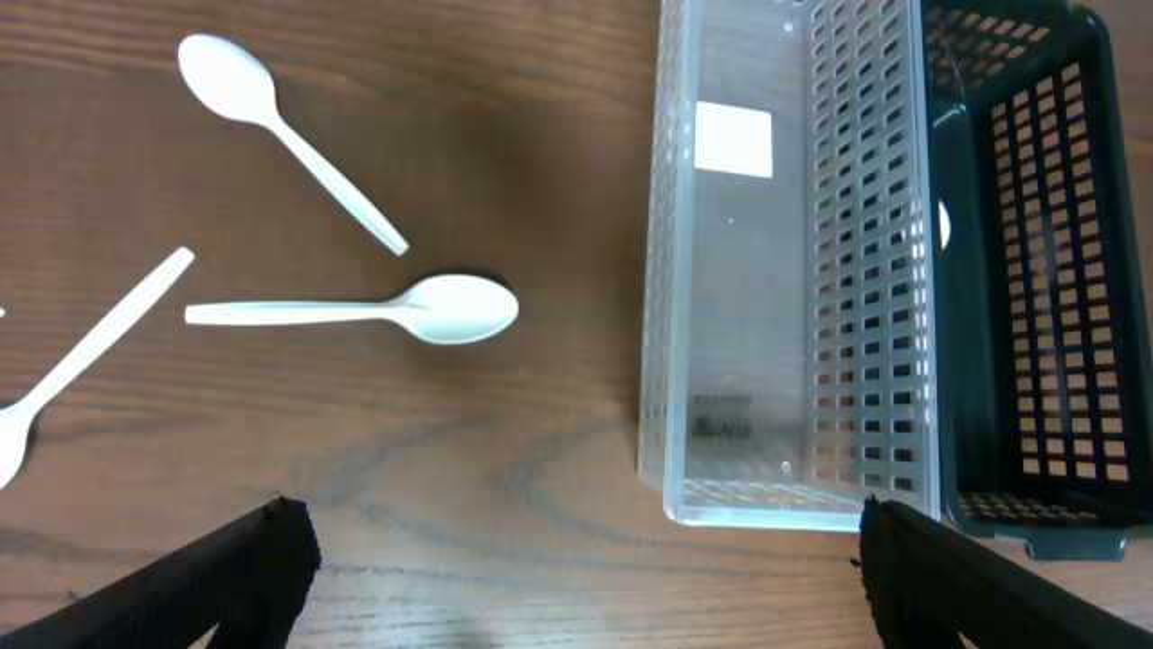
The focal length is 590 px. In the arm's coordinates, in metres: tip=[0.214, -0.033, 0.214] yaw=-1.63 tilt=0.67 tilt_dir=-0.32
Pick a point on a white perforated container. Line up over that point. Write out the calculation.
White perforated container: pixel (789, 390)
Going straight down, the gripper lands at: (493, 467)
Offset right in the picture ≈ 0.175 m
Offset up in the picture ≈ 0.045 m
Picture right, in the arm's axes = (cos(yaw), sin(yaw)) = (cos(-1.63), sin(-1.63)) = (-0.059, -0.998)
Picture up, in the arm's axes = (-sin(yaw), cos(yaw)) = (0.998, -0.059)
Move = offset right × picture right + offset up × picture up = 0.175 × (-0.059, -0.998) + 0.045 × (0.998, -0.059) = (0.035, -0.177) m
New position = tip + move = (0.214, -0.033) + (0.035, -0.177) = (0.249, -0.210) m
Distance to move = √(0.035² + (-0.177)²) = 0.180 m
Lined up before the move (within 0.02 m)? 0.180 ≥ 0.02, so no
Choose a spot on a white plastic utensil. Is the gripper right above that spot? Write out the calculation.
White plastic utensil: pixel (454, 309)
Going straight down, the gripper lands at: (493, 467)
Offset right in the picture ≈ -0.024 m
Offset up in the picture ≈ 0.084 m
Picture right, in the arm's axes = (cos(yaw), sin(yaw)) = (cos(-1.63), sin(-1.63)) = (-0.059, -0.998)
Picture up, in the arm's axes = (-sin(yaw), cos(yaw)) = (0.998, -0.059)
Move = offset right × picture right + offset up × picture up = -0.024 × (-0.059, -0.998) + 0.084 × (0.998, -0.059) = (0.085, 0.019) m
New position = tip + move = (0.214, -0.033) + (0.085, 0.019) = (0.299, -0.014) m
Distance to move = √(0.085² + 0.019²) = 0.087 m
Lined up (within 0.02 m)? 0.087 ≥ 0.02, so no
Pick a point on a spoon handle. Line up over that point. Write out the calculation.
Spoon handle: pixel (337, 186)
Going straight down, the gripper lands at: (493, 467)
Offset right in the picture ≈ -0.090 m
Offset up in the picture ≈ 0.149 m
Picture right, in the arm's axes = (cos(yaw), sin(yaw)) = (cos(-1.63), sin(-1.63)) = (-0.059, -0.998)
Picture up, in the arm's axes = (-sin(yaw), cos(yaw)) = (0.998, -0.059)
Move = offset right × picture right + offset up × picture up = -0.090 × (-0.059, -0.998) + 0.149 × (0.998, -0.059) = (0.154, 0.081) m
New position = tip + move = (0.214, -0.033) + (0.154, 0.081) = (0.368, 0.048) m
Distance to move = √(0.154² + 0.081²) = 0.174 m
Lined up before the move (within 0.02 m)? 0.174 ≥ 0.02, so no
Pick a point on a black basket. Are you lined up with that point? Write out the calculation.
Black basket: pixel (1042, 339)
Going straight down, the gripper lands at: (493, 467)
Offset right in the picture ≈ 0.320 m
Offset up in the picture ≈ 0.075 m
Picture right, in the arm's axes = (cos(yaw), sin(yaw)) = (cos(-1.63), sin(-1.63)) = (-0.059, -0.998)
Picture up, in the arm's axes = (-sin(yaw), cos(yaw)) = (0.998, -0.059)
Move = offset right × picture right + offset up × picture up = 0.320 × (-0.059, -0.998) + 0.075 × (0.998, -0.059) = (0.056, -0.324) m
New position = tip + move = (0.214, -0.033) + (0.056, -0.324) = (0.270, -0.357) m
Distance to move = √(0.056² + (-0.324)²) = 0.329 m
Lined up (within 0.02 m)? 0.329 ≥ 0.02, so no
